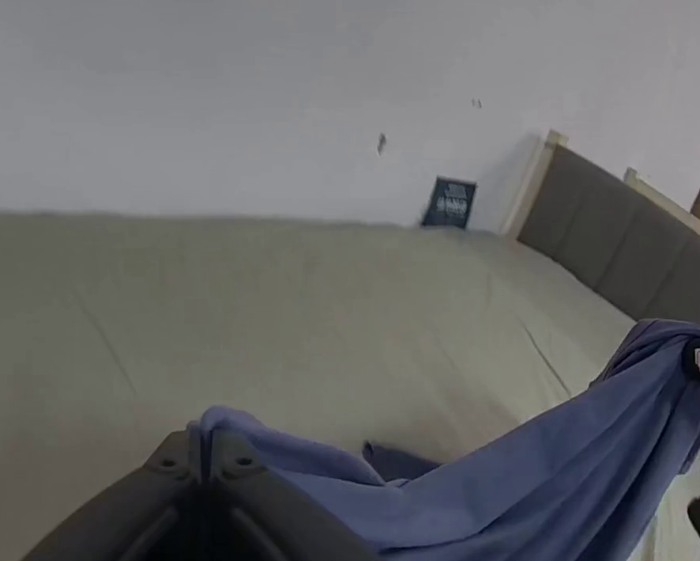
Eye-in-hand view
From the surface at <443, 258> to the surface at <322, 195> it is 31.4 centimeters.
Measured from the camera, the surface at <443, 258> sits behind the surface at <175, 51> by 34.9 centimeters.
The surface at <26, 530> sits 25.4 centimeters from the camera.
In the depth comparison of the surface at <322, 195> and the surface at <526, 229>, the closer one is the surface at <322, 195>.
In this image, the surface at <411, 204> is behind the surface at <239, 130> by roughly 36.5 centimeters.
The surface at <526, 229> and the surface at <239, 130> are 93.8 centimeters apart.
The real-world distance between the surface at <26, 530> and the surface at <411, 204> is approximately 111.1 centimeters.
